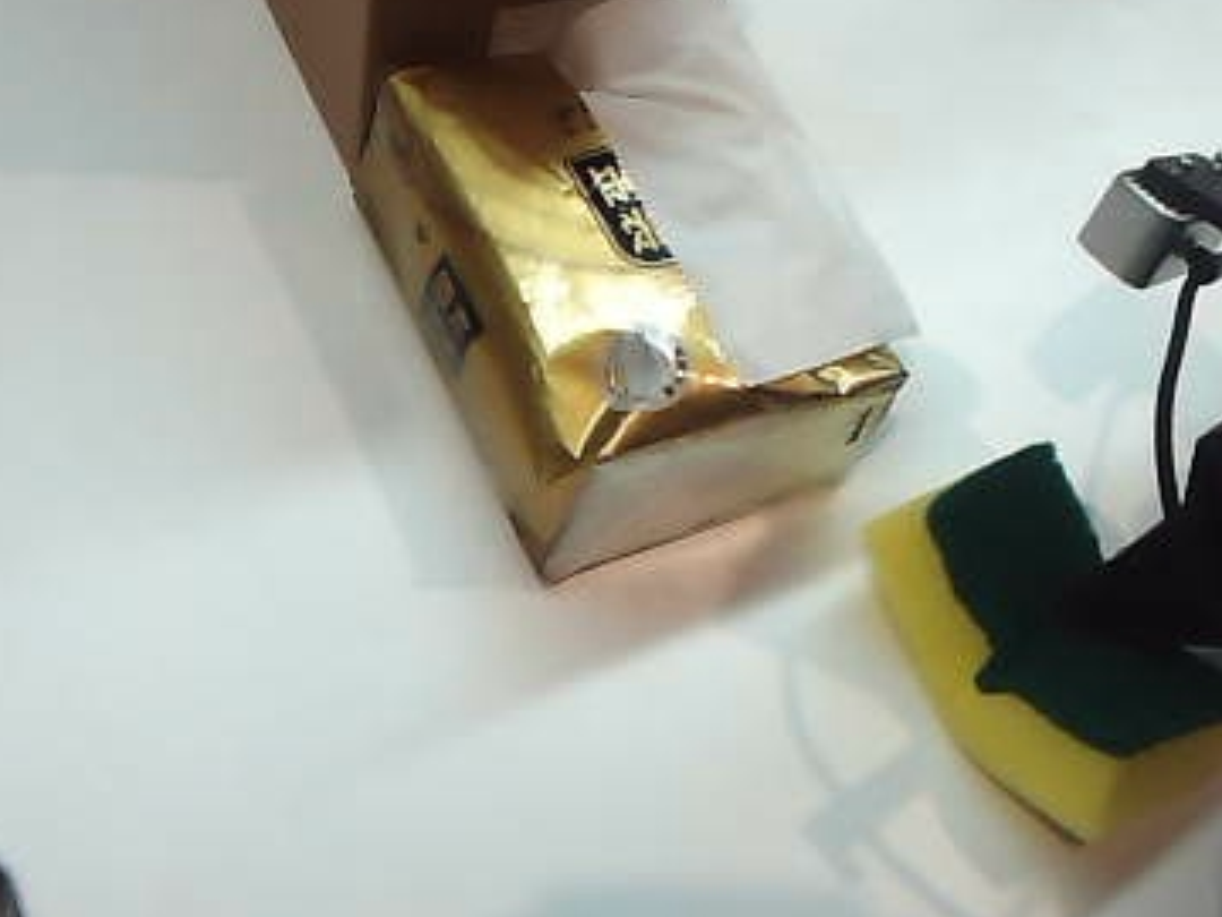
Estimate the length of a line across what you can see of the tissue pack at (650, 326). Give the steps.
Physical size ≈ 13.9 cm
Edge pixels: (521, 58), (740, 511)
Size in the image = √((740 - 521)² + (511 - 58)²) = 503 px
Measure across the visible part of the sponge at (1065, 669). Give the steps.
Physical size ≈ 9.9 cm
Edge pixels: (925, 497), (1169, 797)
Size in the image = √((1169 - 925)² + (797 - 497)²) = 387 px
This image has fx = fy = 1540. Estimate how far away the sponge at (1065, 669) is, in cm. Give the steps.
Distance = focal length · physical size / size in the image = 1540 · 9.9 / 387 = 39.4 cm
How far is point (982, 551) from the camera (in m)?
0.419
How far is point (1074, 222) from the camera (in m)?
0.547
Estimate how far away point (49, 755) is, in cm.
34.5
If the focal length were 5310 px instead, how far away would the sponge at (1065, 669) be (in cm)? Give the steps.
Distance = focal length · physical size / size in the image = 5310 · 9.9 / 387 = 135.8 cm
